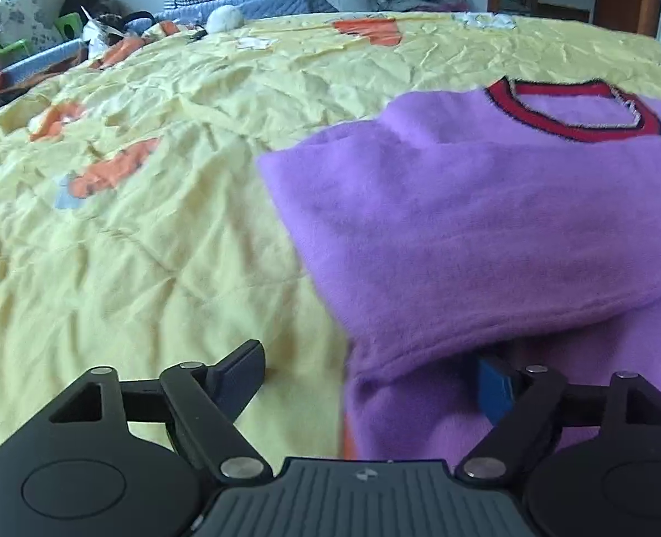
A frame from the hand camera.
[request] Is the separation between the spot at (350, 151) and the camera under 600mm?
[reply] Yes
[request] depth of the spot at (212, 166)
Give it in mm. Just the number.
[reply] 260
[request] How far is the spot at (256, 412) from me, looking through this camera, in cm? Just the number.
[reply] 14.9
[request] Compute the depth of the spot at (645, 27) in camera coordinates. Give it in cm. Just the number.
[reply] 95.3
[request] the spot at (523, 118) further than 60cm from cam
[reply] No
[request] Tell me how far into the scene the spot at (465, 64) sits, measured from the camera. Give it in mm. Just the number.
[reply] 373
